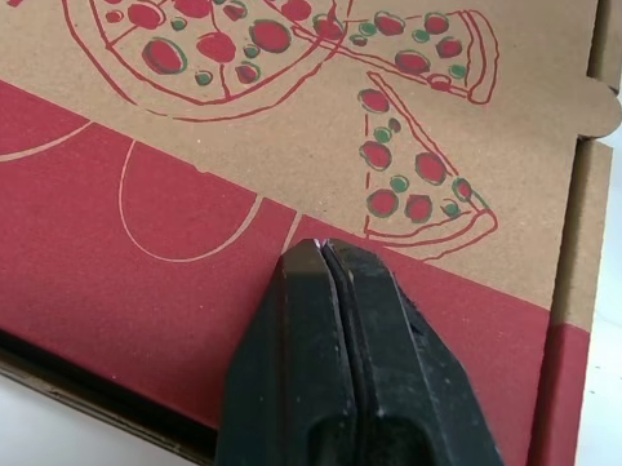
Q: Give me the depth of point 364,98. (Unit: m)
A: approximately 0.119 m
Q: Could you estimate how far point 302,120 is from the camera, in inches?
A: approximately 4.5 in
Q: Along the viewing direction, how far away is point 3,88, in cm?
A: approximately 10.4 cm
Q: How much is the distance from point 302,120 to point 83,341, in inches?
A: approximately 2.5 in
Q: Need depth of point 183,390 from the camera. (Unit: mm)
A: approximately 85 mm
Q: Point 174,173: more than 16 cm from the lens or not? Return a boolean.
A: false
